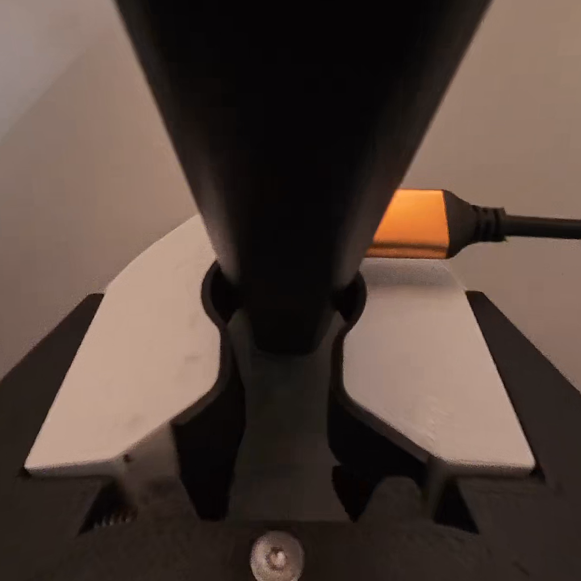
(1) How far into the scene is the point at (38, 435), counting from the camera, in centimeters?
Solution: 7.0
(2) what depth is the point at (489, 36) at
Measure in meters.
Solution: 0.191
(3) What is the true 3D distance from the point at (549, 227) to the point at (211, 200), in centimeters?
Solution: 7.9
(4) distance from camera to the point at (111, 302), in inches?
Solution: 3.6
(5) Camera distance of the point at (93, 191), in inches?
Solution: 6.6
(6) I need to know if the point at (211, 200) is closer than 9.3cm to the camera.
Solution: yep
